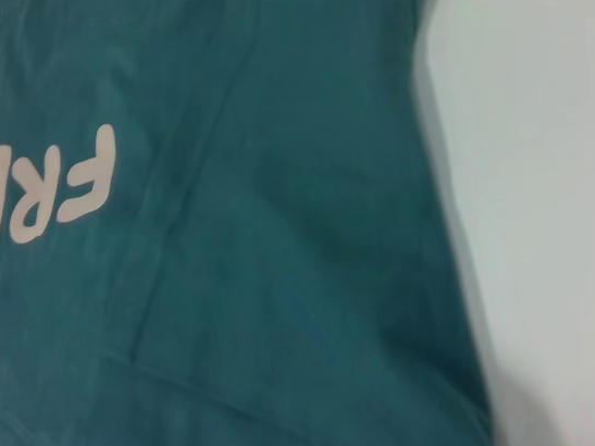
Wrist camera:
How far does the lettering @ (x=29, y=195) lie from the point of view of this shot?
I'd say 32.0cm.
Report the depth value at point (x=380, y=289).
Point (x=380, y=289) sits about 22.3cm away.
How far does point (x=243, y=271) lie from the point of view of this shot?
Around 25.1cm.
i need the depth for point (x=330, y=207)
23.9cm from the camera.
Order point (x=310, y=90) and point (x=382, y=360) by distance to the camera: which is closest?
point (x=382, y=360)
